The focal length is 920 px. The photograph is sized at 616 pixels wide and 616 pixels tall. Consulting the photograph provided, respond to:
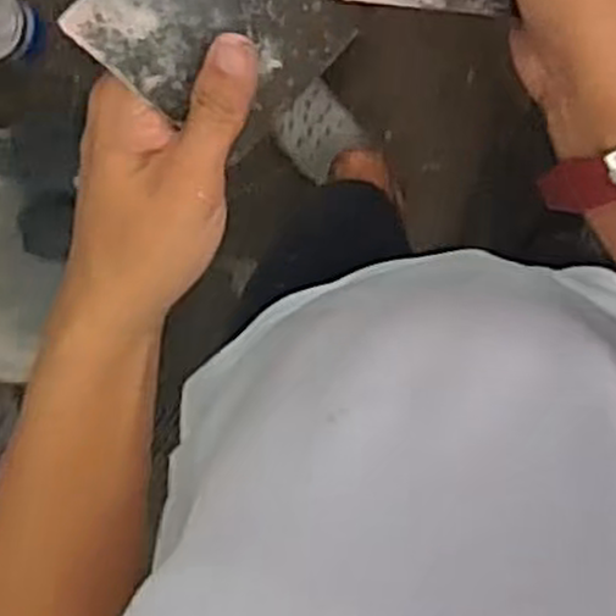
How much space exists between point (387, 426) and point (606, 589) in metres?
0.121

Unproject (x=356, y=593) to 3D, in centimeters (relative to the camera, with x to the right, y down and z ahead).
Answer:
(1.6, 8.7, 29.6)

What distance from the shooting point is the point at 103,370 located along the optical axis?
0.407 meters

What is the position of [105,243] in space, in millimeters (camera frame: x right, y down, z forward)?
(-81, -27, 380)

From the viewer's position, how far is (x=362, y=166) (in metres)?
1.393

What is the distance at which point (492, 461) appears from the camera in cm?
34.2

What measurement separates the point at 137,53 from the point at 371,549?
0.200 meters

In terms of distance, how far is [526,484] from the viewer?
1.065 ft

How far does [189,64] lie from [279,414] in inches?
6.15

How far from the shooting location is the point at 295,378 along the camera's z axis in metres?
0.449

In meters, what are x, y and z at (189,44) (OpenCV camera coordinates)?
(-0.047, -0.105, 0.363)

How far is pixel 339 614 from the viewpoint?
0.954 ft

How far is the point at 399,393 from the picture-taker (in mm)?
401

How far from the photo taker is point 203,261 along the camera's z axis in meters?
0.395

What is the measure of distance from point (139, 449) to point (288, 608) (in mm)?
156

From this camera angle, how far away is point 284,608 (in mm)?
300

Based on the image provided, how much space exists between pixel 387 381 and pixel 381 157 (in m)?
1.043
